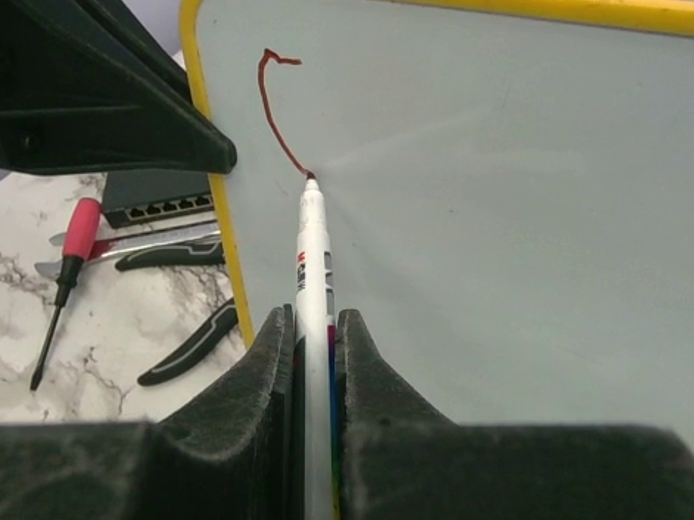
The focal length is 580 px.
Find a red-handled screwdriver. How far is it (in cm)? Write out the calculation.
Position in the image: (83, 226)
Endpoints: (34, 389), (91, 199)
Size in the image = √((91 - 34)² + (389 - 199)²) = 198 px
Real size ≈ 16.0 cm
Distance = focal length × real size / size in the image = 580 × 16.0 / 198 = 46.9 cm
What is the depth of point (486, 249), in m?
0.18
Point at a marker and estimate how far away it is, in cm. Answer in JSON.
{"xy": [316, 479], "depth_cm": 9.8}
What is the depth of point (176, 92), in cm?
20.0
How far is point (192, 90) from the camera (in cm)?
19.9
